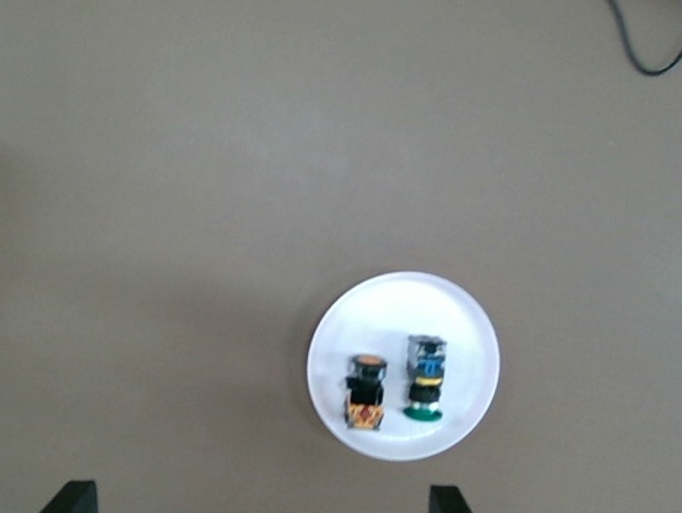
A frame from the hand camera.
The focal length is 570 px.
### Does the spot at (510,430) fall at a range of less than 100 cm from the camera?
yep

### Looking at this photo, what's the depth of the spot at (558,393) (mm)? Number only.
575

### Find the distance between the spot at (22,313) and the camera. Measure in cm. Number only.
52.6

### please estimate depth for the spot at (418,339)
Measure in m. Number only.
0.537

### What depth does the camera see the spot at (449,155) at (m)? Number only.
0.550

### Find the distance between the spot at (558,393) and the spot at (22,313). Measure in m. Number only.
0.537

